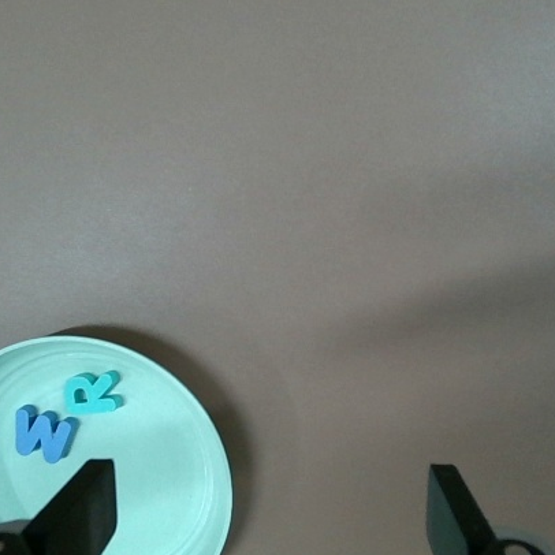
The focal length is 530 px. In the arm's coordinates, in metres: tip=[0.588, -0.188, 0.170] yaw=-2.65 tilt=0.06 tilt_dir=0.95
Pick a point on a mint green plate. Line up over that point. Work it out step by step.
Mint green plate: pixel (159, 496)
Where the gripper would land: (304, 355)
Offset right in the picture ~ -0.101 m
Offset up in the picture ~ -0.097 m
Picture right, in the arm's axes = (cos(yaw), sin(yaw)) = (cos(-2.65), sin(-2.65)) = (-0.882, -0.472)
Picture up, in the arm's axes = (-sin(yaw), cos(yaw)) = (0.472, -0.882)
Move = offset right * picture right + offset up * picture up = -0.101 * (-0.882, -0.472) + (-0.097) * (0.472, -0.882) = (0.043, 0.133) m
Goal = tip + move = (0.588, -0.188) + (0.043, 0.133) = (0.631, -0.055) m
Length of the move = sqrt(0.043**2 + 0.133**2) = 0.140 m
Lined up before moving (within 0.02 m)? 0.140 >= 0.02, so no
